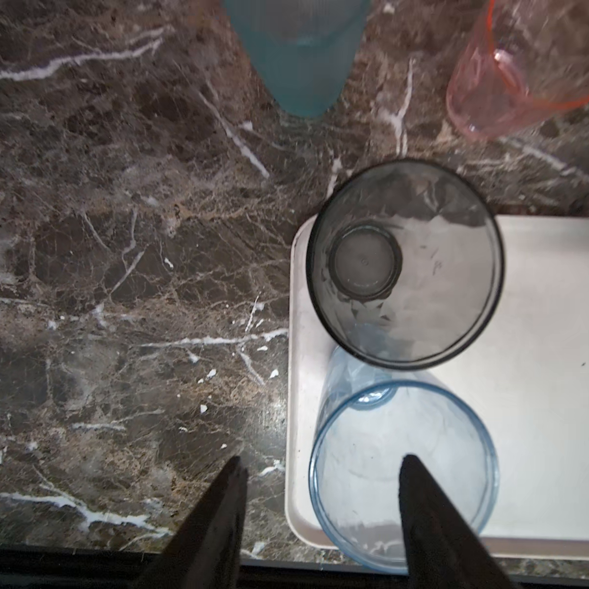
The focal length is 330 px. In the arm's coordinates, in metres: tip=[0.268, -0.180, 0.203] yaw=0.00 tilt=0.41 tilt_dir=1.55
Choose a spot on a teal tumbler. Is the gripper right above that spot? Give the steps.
Teal tumbler: pixel (301, 38)
Spot straight below the gripper: (313, 337)
Gap right in the picture ≈ -0.006 m
Gap up in the picture ≈ 0.159 m
Picture right, in the arm's axes = (cos(yaw), sin(yaw)) = (cos(0.00), sin(0.00)) = (1.000, 0.000)
Picture up, in the arm's axes = (-sin(yaw), cos(yaw)) = (0.000, 1.000)
Move = gap right × picture right + gap up × picture up = -0.006 × (1.000, 0.000) + 0.159 × (0.000, 1.000) = (-0.006, 0.159) m
New position = tip + move = (0.268, -0.180) + (-0.006, 0.159) = (0.262, -0.021) m
Distance to move = √((-0.006)² + 0.159²) = 0.159 m
Lined up (within 0.02 m)? 0.159 ≥ 0.02, so no
